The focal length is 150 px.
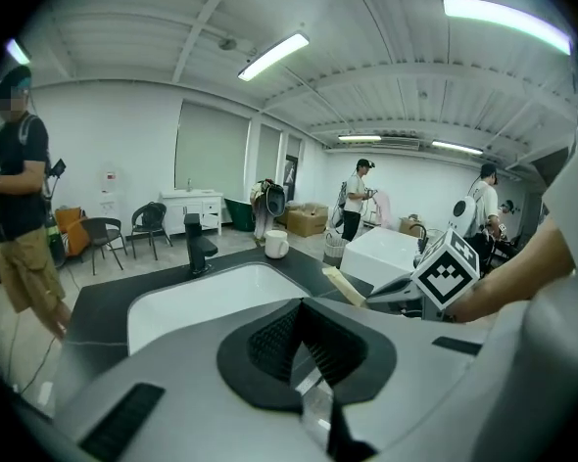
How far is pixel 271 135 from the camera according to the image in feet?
11.447

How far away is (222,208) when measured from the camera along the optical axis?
3.008m

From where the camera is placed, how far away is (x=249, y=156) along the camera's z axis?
319.7 centimetres

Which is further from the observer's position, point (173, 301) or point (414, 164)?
point (414, 164)

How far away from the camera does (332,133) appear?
157.36 inches

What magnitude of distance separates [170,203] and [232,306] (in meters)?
2.307

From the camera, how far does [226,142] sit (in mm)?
2790

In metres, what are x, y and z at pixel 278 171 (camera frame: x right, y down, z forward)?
(-0.302, -1.684, 4.021)

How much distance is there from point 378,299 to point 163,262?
89.86 inches

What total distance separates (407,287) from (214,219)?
9.304ft

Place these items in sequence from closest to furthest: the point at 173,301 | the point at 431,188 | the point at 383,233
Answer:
the point at 173,301 < the point at 383,233 < the point at 431,188

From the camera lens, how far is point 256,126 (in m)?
3.038

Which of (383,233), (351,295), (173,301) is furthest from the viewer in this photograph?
(383,233)

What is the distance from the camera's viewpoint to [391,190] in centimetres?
386.3

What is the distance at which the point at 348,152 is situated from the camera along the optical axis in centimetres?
453.3

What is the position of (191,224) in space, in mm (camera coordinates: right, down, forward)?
(-269, -17, 371)

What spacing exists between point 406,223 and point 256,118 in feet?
14.944

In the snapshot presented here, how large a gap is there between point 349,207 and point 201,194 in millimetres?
2405

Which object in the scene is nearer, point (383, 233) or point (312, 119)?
point (383, 233)

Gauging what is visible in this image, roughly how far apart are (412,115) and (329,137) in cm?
277.3

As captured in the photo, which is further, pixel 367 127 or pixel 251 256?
pixel 367 127

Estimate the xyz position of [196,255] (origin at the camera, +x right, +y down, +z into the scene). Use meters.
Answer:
(-0.285, 0.077, 0.415)

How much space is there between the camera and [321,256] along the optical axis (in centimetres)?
230.2
